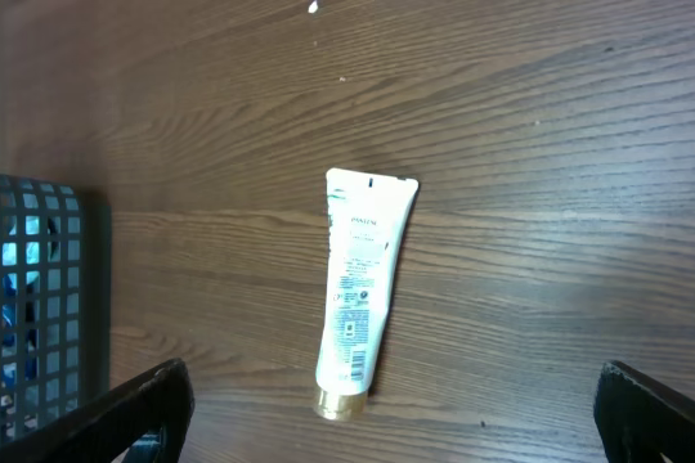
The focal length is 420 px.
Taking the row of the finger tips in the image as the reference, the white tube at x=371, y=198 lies above it.
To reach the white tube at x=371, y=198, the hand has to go left.
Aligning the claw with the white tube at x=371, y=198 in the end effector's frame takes 1.9cm to the left and 5.2cm down.
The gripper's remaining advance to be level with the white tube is 26.1cm.
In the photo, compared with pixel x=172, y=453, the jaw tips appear higher.
